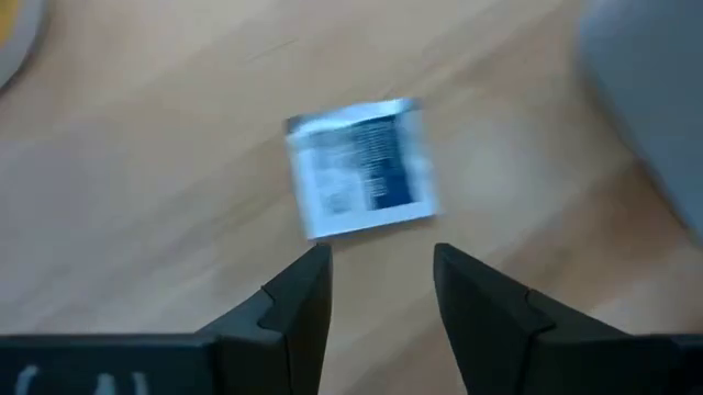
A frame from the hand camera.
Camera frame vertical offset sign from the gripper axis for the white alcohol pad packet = Up
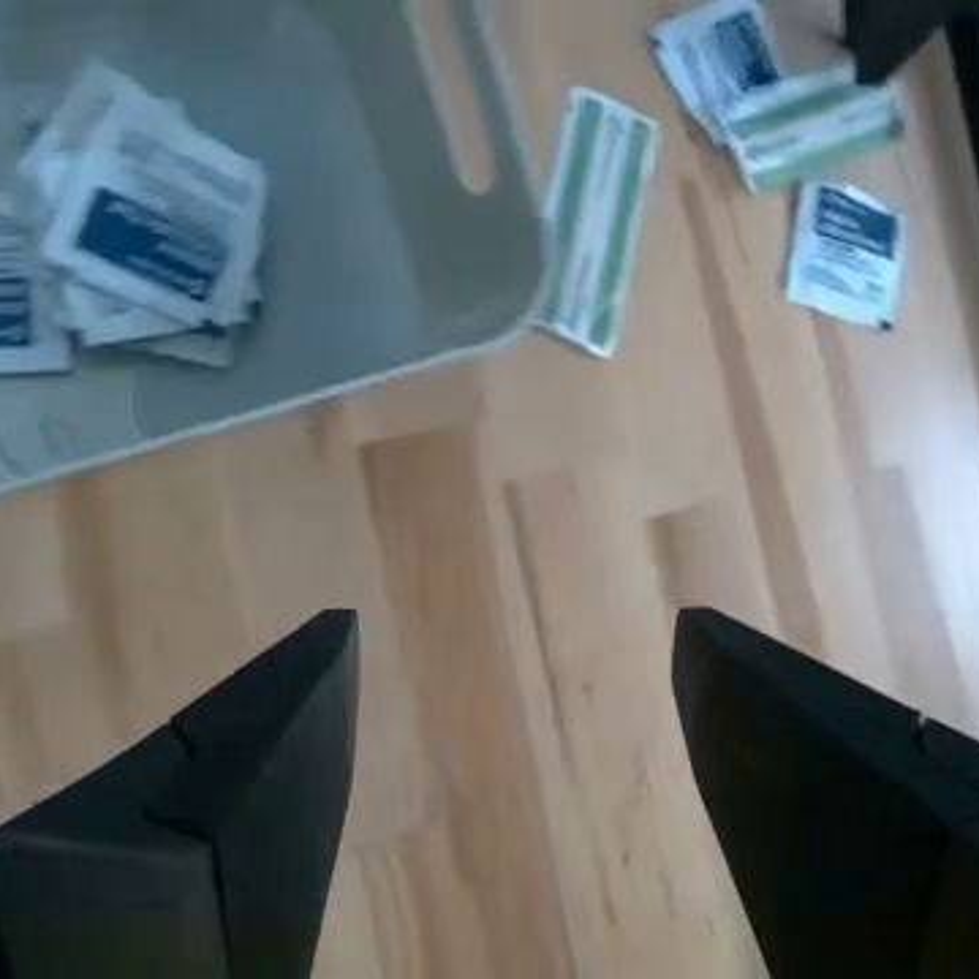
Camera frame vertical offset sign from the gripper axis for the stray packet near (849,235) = Up
